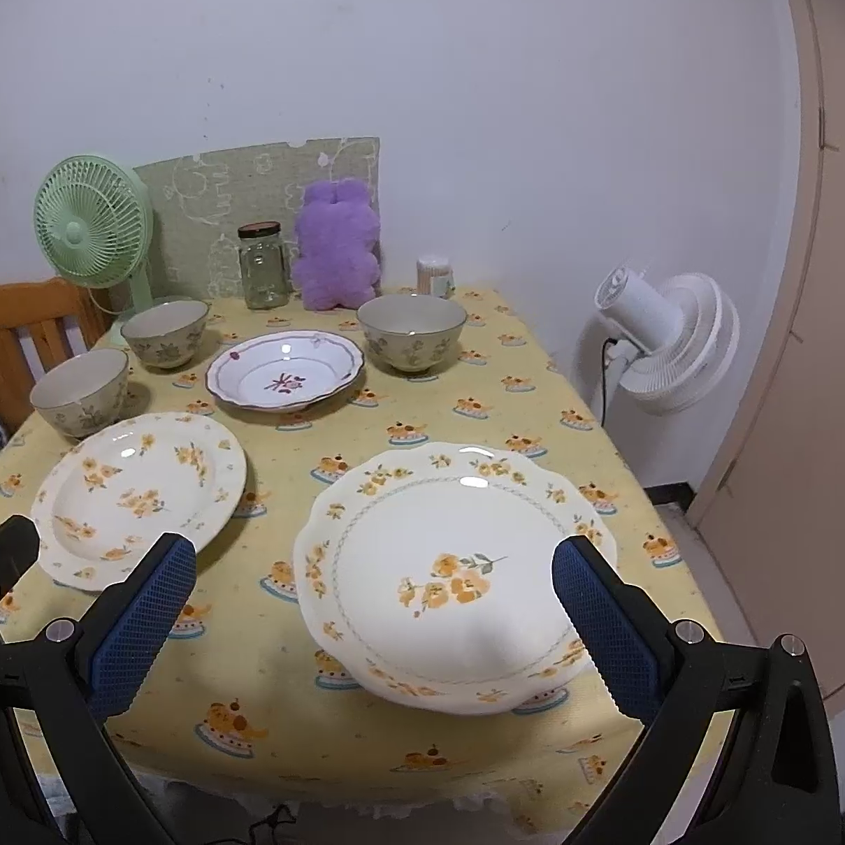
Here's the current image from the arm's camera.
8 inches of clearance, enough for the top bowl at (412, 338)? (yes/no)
Yes.
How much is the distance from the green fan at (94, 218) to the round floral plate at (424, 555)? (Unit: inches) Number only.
22.9
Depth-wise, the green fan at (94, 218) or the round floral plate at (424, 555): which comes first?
round floral plate
